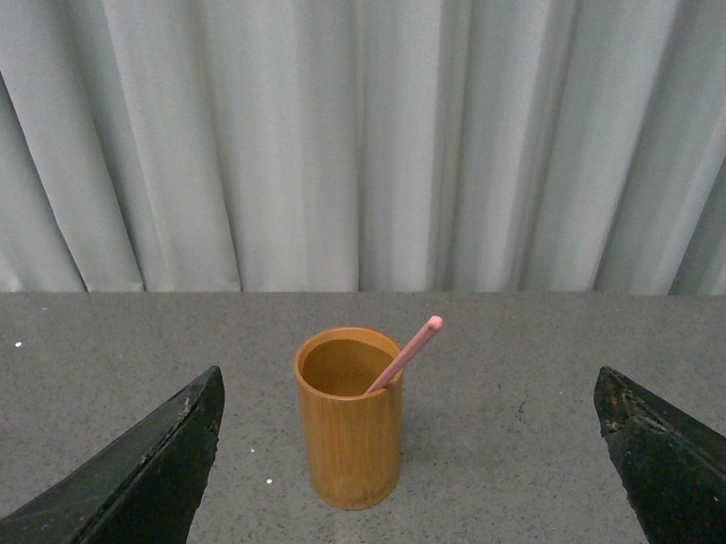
The real-world width of the holder is close to 7.6 centimeters.
Tip to tip, the holder measures about 15.0 centimeters.
The distance between the lens and the holder is 31.7 centimeters.
